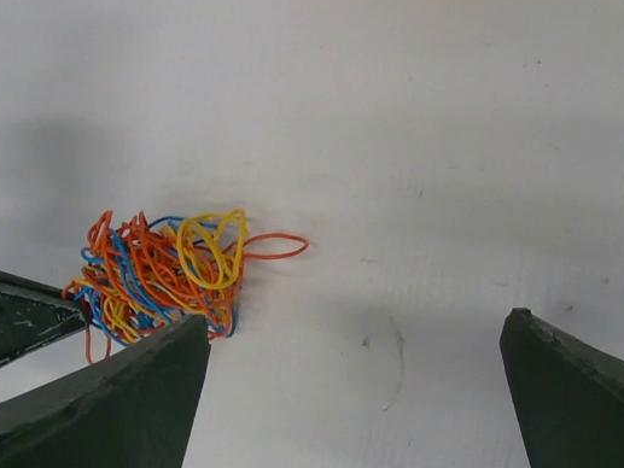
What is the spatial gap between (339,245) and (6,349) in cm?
15.7

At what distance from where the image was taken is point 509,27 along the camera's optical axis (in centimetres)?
21.9

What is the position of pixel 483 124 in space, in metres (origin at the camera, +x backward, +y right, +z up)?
(-0.218, 0.073, 0.047)

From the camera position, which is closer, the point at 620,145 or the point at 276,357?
the point at 620,145

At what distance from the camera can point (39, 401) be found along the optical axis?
88 mm

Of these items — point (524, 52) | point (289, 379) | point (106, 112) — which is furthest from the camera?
point (106, 112)

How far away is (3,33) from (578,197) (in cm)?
40.5

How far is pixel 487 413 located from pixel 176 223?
0.187 m

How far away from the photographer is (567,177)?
19.9 cm

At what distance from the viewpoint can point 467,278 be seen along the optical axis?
21.2 centimetres

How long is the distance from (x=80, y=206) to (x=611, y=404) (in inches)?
12.49

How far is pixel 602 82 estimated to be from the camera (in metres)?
0.197

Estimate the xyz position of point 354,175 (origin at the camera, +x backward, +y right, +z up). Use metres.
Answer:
(-0.245, 0.020, 0.028)

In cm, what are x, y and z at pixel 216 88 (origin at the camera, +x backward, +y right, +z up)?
(-29.3, -5.2, 8.0)

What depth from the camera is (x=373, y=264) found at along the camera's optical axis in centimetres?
23.4

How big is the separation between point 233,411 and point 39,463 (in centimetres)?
19.3

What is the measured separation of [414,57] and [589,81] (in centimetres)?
7.7

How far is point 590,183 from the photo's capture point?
0.637ft

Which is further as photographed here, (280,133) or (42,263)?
(42,263)

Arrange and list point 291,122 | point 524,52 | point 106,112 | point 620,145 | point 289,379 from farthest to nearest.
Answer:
point 106,112 > point 291,122 > point 289,379 > point 524,52 > point 620,145

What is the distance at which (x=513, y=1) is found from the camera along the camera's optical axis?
0.220 meters

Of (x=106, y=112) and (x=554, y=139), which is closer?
(x=554, y=139)

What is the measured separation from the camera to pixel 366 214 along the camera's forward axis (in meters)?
0.239
